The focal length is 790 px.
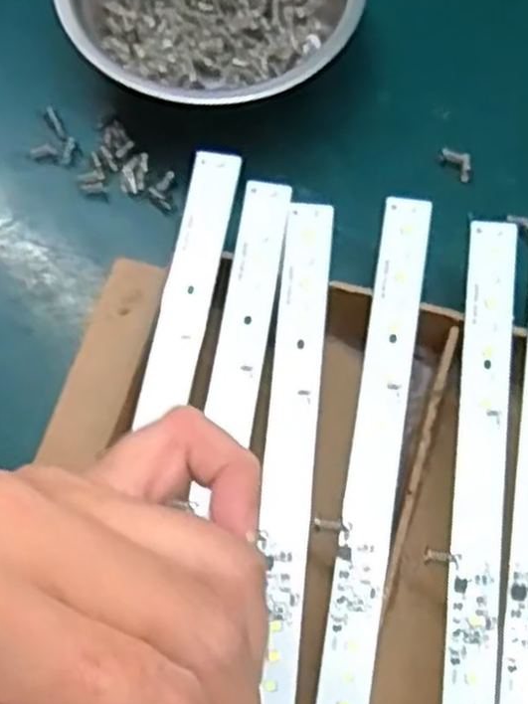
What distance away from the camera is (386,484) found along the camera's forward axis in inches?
10.87

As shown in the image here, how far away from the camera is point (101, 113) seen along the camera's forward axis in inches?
15.31

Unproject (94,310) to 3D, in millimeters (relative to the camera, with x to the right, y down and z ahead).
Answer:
(-70, -14, 351)

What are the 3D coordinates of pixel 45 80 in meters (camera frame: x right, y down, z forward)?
(-0.097, -0.117, 0.401)

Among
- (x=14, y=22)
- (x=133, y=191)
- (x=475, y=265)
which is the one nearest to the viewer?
(x=475, y=265)

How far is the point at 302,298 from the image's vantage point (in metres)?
0.309

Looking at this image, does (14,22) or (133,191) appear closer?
(133,191)

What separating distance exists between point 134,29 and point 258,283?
0.495ft

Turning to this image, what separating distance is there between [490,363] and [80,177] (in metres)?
0.203

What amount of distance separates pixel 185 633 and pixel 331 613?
0.379 feet

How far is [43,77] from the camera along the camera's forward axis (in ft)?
1.316

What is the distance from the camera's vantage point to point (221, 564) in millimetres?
168

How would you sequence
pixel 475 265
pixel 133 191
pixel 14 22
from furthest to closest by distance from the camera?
pixel 14 22
pixel 133 191
pixel 475 265

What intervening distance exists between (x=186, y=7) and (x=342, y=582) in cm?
28.1

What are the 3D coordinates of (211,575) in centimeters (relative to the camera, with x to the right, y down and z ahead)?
(-1.1, 4.8, 16.5)

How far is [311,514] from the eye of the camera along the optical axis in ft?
0.891

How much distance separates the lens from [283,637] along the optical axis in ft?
0.825

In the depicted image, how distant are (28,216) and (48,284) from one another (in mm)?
36

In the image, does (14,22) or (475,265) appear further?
(14,22)

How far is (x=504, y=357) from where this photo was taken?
29.4cm

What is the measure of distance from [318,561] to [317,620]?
0.068ft

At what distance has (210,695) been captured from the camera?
14.5 cm
